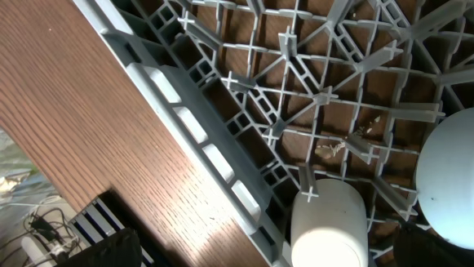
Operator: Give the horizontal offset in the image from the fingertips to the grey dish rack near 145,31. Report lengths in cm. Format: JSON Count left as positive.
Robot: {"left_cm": 11.9}
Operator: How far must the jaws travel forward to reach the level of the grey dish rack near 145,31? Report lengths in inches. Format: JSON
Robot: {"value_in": 8.7}
